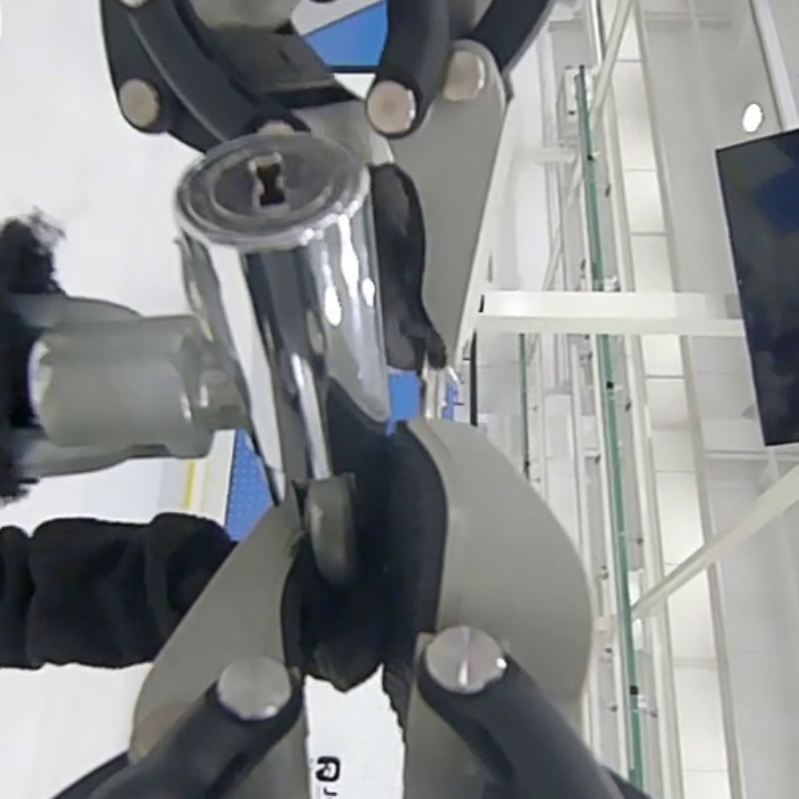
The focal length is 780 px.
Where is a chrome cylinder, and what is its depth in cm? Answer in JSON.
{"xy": [273, 215], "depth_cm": 8.0}
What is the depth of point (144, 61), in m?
0.134
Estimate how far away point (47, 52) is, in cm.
185.2
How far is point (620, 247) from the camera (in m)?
4.574
